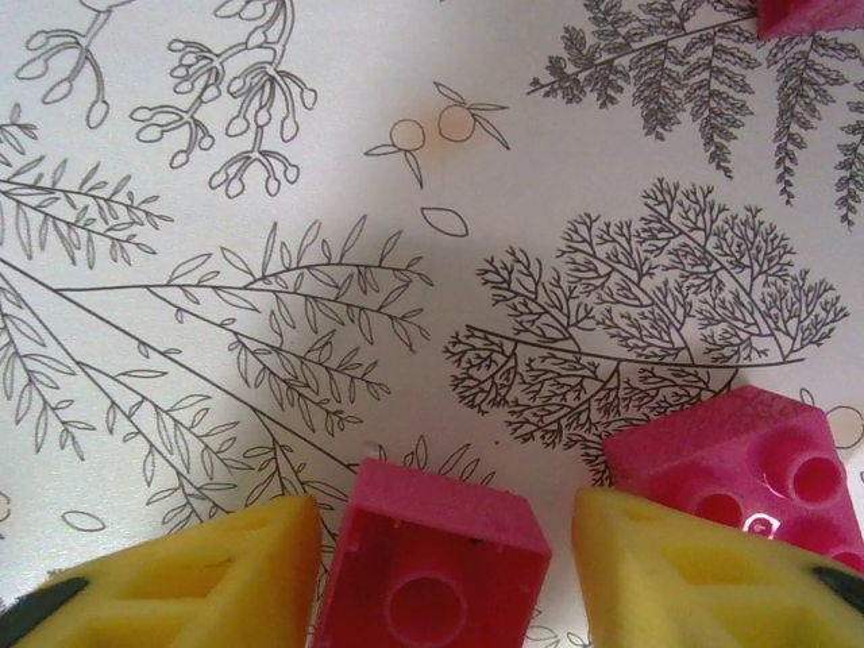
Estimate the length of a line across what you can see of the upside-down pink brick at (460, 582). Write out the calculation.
Actual span: about 3.4 cm
Edge pixels: (335, 551), (536, 601)
Span in pixels = sqrt((536 - 335)^2 + (601 - 551)^2) = 207 px
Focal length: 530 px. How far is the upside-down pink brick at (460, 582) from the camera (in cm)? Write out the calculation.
Depth = focal length * actual span / span in pixels = 530 * 3.4 / 207 = 8.7 cm
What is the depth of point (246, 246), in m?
0.096
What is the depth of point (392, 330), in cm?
9.8
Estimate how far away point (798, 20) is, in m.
0.090
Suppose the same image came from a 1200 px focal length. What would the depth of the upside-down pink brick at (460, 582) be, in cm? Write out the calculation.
Depth = focal length * actual span / span in pixels = 1200 * 3.4 / 207 = 19.7 cm
